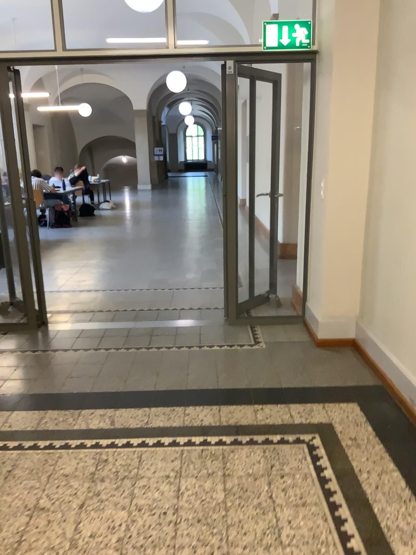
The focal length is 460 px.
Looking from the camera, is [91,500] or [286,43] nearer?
[91,500]

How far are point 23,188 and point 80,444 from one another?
7.78ft

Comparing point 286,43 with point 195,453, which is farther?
point 286,43

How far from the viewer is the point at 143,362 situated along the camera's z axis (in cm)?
330

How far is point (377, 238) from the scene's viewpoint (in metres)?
3.12

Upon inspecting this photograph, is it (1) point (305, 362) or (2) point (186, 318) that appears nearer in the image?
(1) point (305, 362)

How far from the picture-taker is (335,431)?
2.44 m

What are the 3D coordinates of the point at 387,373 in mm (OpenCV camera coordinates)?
(1119, 628, 2871)

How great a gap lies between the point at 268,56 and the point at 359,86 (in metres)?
0.77

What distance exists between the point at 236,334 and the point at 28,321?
1.87 metres

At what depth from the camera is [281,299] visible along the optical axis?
450 centimetres

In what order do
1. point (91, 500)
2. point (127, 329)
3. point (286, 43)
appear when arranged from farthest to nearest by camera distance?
point (127, 329), point (286, 43), point (91, 500)

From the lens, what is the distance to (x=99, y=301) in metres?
4.57

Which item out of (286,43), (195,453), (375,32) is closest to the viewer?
(195,453)

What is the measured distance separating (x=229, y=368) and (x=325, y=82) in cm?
208

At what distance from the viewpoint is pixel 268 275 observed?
4.09 metres

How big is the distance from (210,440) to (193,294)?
2.43 m

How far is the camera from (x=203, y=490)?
80.5 inches

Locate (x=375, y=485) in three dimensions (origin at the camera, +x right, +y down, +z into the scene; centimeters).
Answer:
(74, 94, 204)

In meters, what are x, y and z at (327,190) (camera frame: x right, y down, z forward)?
(0.86, -0.58, 3.31)

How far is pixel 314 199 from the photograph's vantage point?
3627mm

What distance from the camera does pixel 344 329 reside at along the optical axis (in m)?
3.52

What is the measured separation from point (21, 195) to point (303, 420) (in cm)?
289
